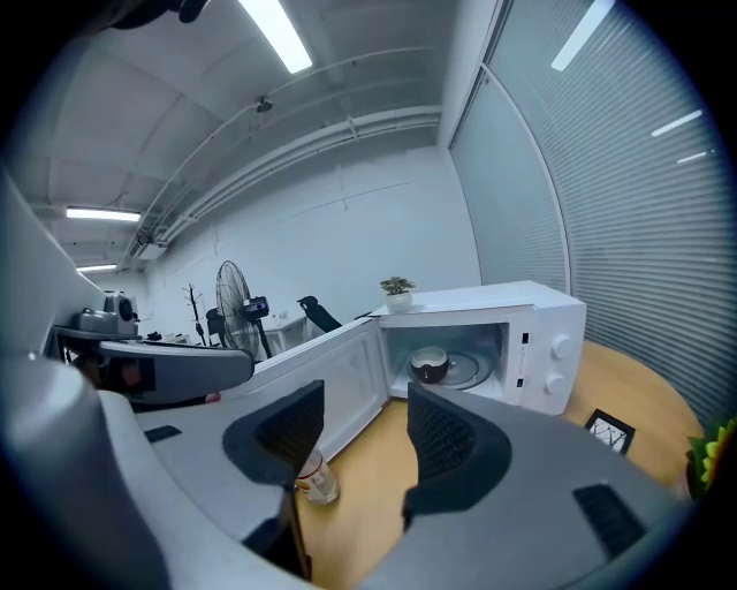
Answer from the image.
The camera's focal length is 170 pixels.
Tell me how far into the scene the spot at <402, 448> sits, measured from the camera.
Around 11.4 in.
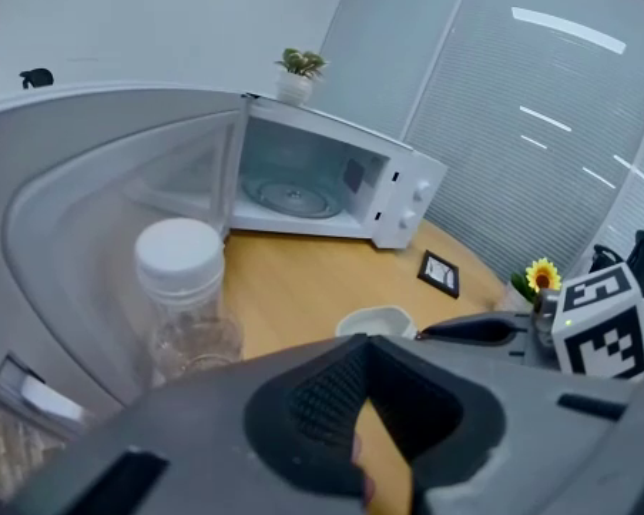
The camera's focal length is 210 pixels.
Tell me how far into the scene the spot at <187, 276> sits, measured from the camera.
Around 3.4 in.
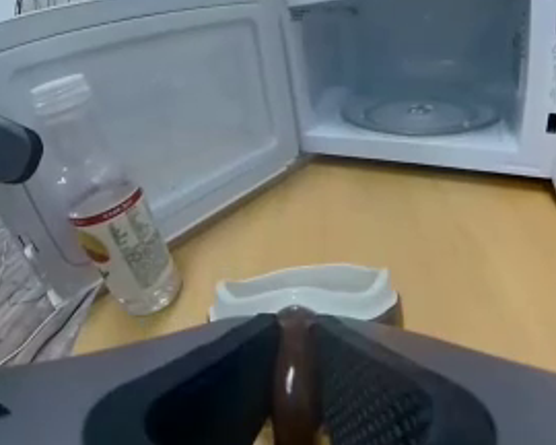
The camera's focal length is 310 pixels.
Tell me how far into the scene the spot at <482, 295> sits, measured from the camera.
Around 8.5 in.
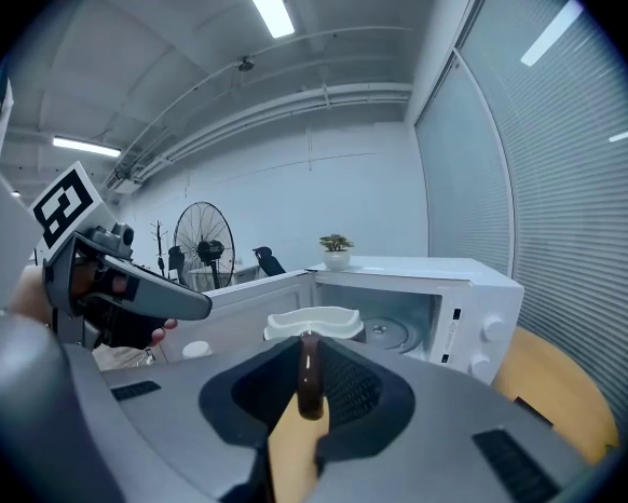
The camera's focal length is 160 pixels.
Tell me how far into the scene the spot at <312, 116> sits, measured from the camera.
Around 78.8 in.
